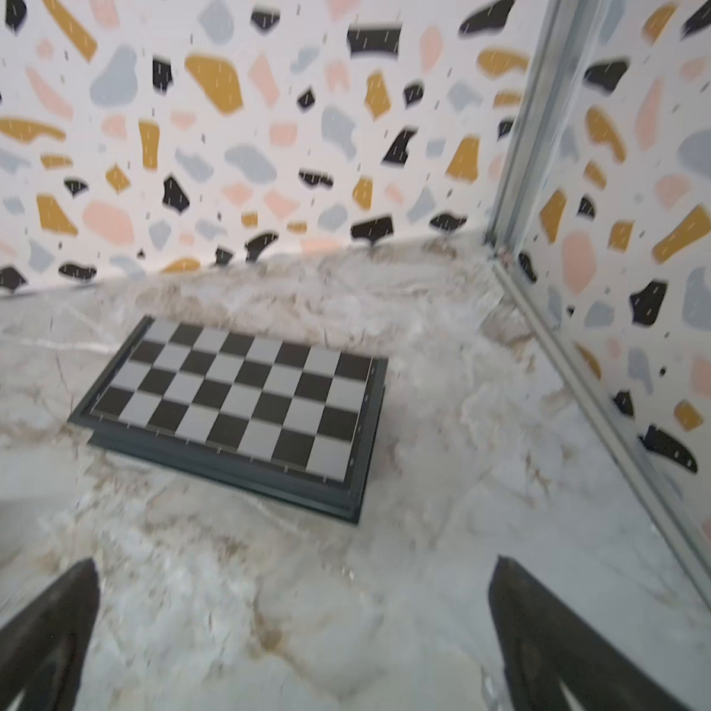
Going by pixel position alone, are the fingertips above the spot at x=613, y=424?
No.
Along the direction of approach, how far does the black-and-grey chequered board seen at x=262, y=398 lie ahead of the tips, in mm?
219 millimetres from the fingertips.
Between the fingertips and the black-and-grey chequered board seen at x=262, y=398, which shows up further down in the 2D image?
The fingertips are further down in the 2D image.
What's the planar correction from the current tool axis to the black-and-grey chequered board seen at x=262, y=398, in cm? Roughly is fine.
You'd move 3 centimetres left and 9 centimetres down.
